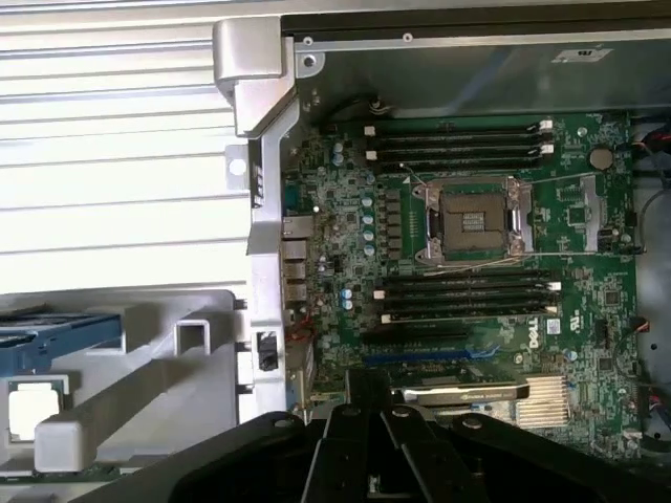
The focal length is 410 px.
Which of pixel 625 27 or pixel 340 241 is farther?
pixel 340 241

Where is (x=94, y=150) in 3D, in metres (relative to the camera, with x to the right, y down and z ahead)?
(-0.219, -0.097, 0.374)

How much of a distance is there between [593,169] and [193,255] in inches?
14.30

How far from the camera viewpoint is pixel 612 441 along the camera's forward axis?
1.192 ft

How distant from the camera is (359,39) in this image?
0.205 m

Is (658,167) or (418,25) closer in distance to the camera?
(418,25)

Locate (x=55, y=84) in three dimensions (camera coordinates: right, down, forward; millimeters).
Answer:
(-256, -158, 374)

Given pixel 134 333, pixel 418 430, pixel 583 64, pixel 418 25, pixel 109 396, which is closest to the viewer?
pixel 418 430

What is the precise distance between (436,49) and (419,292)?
7.83 inches

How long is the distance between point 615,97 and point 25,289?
0.535 metres

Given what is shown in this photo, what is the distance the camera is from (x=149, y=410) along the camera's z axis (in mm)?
374

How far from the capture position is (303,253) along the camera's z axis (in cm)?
33.1

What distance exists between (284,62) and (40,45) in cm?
31.1

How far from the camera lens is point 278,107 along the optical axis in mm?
213

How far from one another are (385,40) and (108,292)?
0.321m

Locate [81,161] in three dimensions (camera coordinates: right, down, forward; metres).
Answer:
(-0.232, -0.086, 0.374)

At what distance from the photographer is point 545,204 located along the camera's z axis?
1.177ft

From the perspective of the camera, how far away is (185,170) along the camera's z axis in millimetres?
374

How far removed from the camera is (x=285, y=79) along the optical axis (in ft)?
0.682

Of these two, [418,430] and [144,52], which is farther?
[144,52]

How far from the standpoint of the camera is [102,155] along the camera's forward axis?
0.374m

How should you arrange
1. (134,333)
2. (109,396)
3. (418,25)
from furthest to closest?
(134,333), (109,396), (418,25)

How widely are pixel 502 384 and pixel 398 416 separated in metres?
0.218
